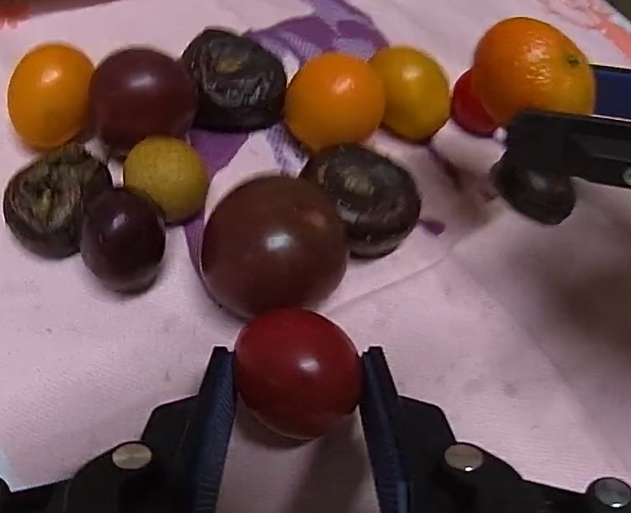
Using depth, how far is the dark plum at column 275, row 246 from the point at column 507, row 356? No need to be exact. 0.09 meters.
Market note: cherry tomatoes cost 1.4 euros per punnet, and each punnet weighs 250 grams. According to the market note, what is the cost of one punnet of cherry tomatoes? One punnet of cherry tomatoes costs 1.4 euros.
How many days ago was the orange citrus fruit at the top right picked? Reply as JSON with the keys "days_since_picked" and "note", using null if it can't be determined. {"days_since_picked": null, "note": "The photo doesn't show when the fruit was picked."}
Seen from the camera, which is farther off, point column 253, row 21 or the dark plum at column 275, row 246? Point column 253, row 21.
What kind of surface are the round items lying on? A pale pink cloth with a printed pattern
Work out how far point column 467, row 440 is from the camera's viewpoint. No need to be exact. 0.14 meters.
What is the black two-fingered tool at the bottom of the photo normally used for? Gripping and picking up objects
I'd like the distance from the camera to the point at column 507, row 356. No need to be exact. 0.16 meters.
